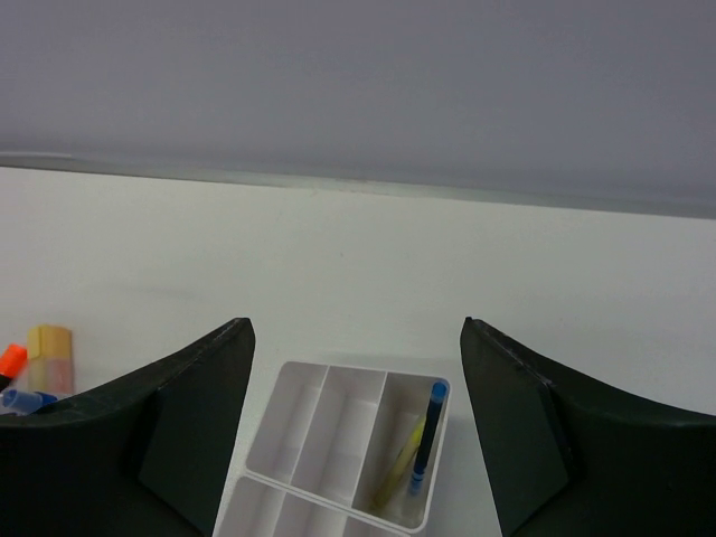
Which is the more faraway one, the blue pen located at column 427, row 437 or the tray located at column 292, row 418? The tray
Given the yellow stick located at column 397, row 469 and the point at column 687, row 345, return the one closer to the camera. The yellow stick located at column 397, row 469
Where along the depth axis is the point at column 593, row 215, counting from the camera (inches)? 19.5 inches
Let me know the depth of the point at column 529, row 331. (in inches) 17.3 inches
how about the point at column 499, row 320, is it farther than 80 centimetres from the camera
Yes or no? No
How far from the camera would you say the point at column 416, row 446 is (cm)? 34.7 centimetres
